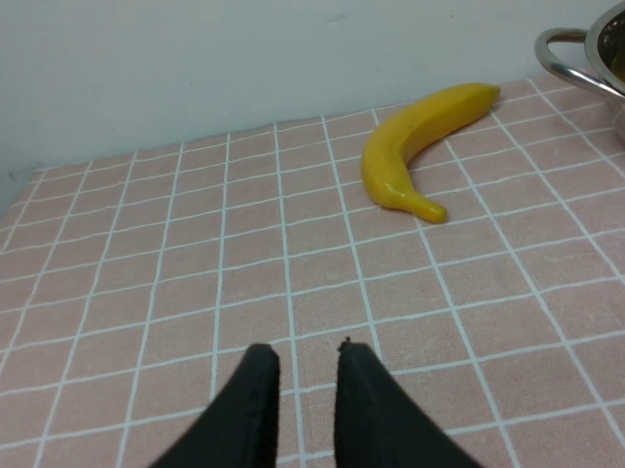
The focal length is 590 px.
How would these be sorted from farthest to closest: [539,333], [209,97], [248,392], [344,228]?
[209,97] > [344,228] > [539,333] > [248,392]

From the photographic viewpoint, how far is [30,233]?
0.488m

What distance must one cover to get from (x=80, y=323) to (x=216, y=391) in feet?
0.405

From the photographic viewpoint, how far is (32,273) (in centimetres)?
43.9

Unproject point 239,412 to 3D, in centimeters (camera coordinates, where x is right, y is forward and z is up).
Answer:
(-1.1, 8.7, -2.7)

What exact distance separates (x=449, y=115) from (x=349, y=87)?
0.112 m

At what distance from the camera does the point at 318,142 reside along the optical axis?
0.527 meters

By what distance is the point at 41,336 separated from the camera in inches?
14.89

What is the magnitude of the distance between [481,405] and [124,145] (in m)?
0.436

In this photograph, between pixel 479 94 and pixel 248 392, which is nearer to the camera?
pixel 248 392

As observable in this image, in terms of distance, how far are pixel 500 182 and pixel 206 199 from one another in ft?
0.752

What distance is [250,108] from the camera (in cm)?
56.6

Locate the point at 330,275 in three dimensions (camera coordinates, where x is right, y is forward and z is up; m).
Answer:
(0.011, 0.377, -0.027)

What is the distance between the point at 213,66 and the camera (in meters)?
0.537

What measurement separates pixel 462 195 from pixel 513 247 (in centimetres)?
6.7

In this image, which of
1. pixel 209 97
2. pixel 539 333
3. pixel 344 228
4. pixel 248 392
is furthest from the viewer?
pixel 209 97

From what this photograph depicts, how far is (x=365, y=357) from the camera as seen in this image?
10.7 centimetres

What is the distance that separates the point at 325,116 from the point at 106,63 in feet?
0.679

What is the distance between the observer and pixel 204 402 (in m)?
0.312

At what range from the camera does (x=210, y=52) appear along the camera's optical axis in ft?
1.738

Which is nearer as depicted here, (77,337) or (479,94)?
(77,337)

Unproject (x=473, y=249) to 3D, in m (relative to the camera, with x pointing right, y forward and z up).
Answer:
(0.101, 0.372, -0.010)

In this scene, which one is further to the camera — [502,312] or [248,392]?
[502,312]
